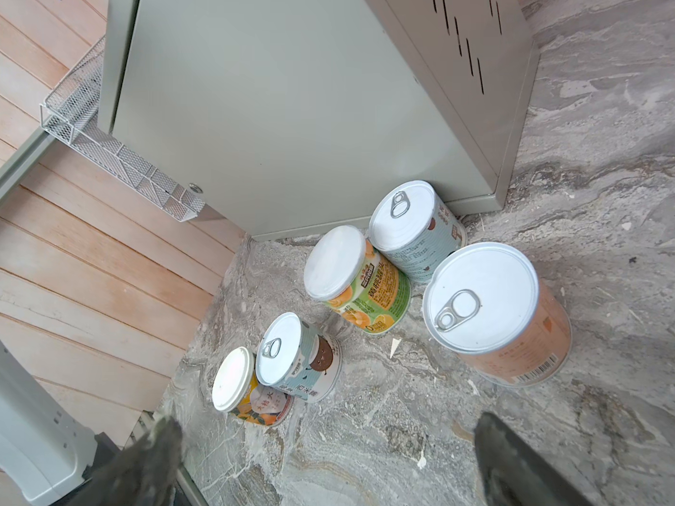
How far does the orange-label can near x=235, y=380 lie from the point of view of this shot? About 13.5 inches.
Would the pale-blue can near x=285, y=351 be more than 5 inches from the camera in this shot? Yes.
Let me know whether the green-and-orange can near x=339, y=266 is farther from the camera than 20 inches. No.
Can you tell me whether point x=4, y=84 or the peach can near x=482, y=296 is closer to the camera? The peach can near x=482, y=296.
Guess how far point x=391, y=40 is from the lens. About 8.3 inches.
